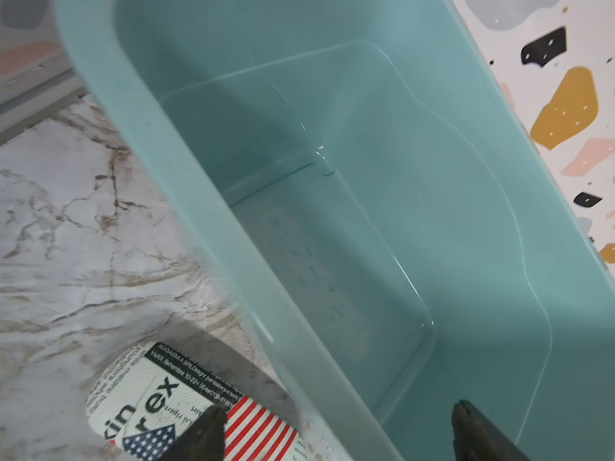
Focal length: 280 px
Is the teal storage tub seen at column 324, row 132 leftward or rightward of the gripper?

left

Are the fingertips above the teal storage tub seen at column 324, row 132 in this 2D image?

no

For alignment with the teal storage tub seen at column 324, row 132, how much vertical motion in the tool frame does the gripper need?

up: 65 mm

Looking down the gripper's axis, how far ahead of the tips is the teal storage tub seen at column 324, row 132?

roughly 260 mm

